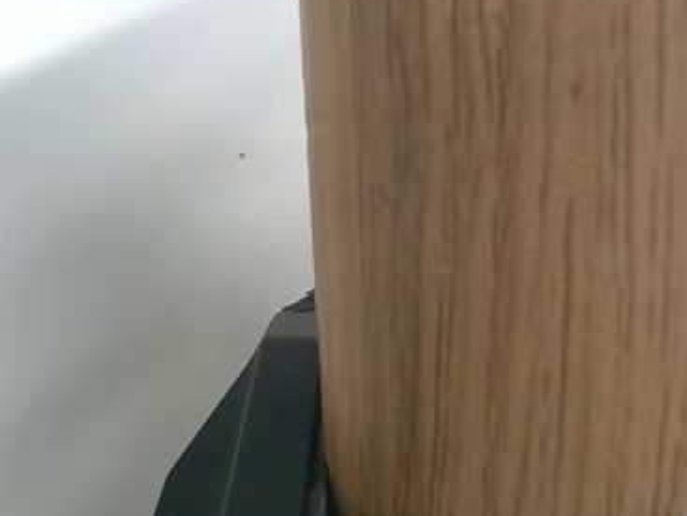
Out of the surface at (4, 100) and the surface at (309, 386), which is closer in?
It's the surface at (309, 386).

Out of the surface at (319, 156) and the surface at (77, 236), which is closer in?
It's the surface at (319, 156).

Tell me the distance from the viewpoint to the surface at (321, 408). A rough figure will do.
Around 71 millimetres.

distance from camera to the surface at (369, 417)? A rough figure will do.
About 59 millimetres.

Could you estimate how far the surface at (272, 449) is from the camera? A rough figure will do.
65 millimetres, roughly.

